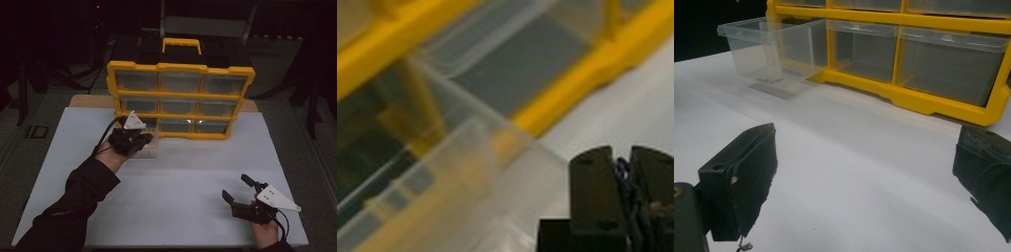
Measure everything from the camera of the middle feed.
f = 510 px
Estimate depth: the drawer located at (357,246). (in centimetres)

17.7 cm

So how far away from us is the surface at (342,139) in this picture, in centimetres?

28.2 cm

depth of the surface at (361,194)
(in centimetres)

26.6 cm

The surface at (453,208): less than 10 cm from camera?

No

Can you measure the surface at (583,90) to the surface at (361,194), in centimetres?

13.3 cm

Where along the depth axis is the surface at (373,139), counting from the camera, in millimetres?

282 mm

